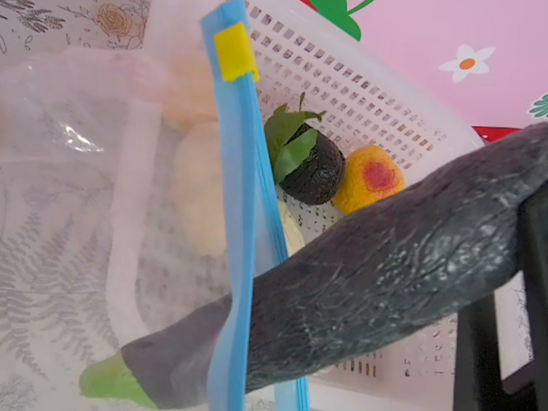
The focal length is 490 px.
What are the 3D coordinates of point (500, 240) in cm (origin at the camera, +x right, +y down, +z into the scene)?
(5.6, 0.9, 12.6)

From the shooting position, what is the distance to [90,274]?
1.047 feet

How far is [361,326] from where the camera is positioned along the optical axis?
12.7cm

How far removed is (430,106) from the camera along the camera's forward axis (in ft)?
1.510

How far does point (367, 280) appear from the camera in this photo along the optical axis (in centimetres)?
12.5

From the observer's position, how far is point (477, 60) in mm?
660

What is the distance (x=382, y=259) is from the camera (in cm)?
12.5

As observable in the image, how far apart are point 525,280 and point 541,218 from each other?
1.5cm

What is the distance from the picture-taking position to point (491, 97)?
0.714 meters

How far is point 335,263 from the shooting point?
12.8cm

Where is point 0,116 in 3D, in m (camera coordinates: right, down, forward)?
(-0.180, -0.053, 0.314)

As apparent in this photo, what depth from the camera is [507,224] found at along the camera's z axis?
0.414ft

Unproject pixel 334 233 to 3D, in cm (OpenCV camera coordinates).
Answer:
(1.6, 0.8, 13.4)

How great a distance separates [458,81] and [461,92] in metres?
0.024
